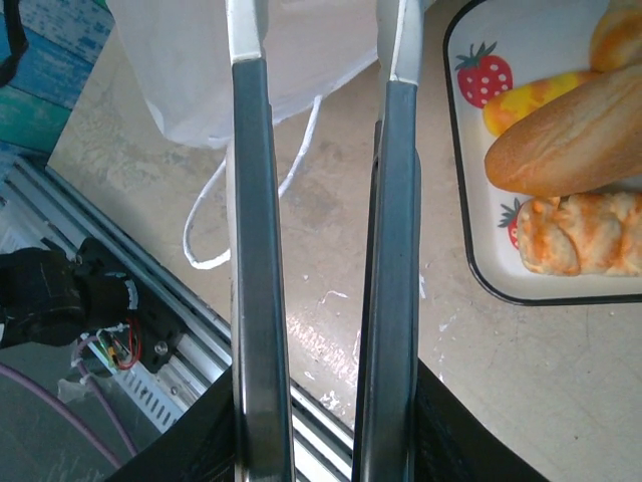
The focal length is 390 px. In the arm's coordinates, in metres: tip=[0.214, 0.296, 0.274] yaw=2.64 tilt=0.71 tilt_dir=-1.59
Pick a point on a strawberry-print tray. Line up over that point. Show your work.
Strawberry-print tray: at (471, 261)
Spot straight below the gripper: (327, 372)
Error right in the image ≈ 0.028 m
Error up in the image ≈ 0.041 m
Image right, in the arm's axes = (cos(yaw), sin(yaw)) = (cos(2.64), sin(2.64)) = (-0.877, 0.481)
Image up, in the arm's axes = (-sin(yaw), cos(yaw)) = (-0.481, -0.877)
Move = error right × image right + error up × image up = 0.028 × (-0.877, 0.481) + 0.041 × (-0.481, -0.877) = (-0.044, -0.022) m
Goal = tip + move = (0.214, 0.296) + (-0.044, -0.022) = (0.170, 0.274) m
Length of the move = √((-0.044)² + (-0.022)²) = 0.049 m
Lined up before moving (within 0.02 m)? 0.049 ≥ 0.02, so no
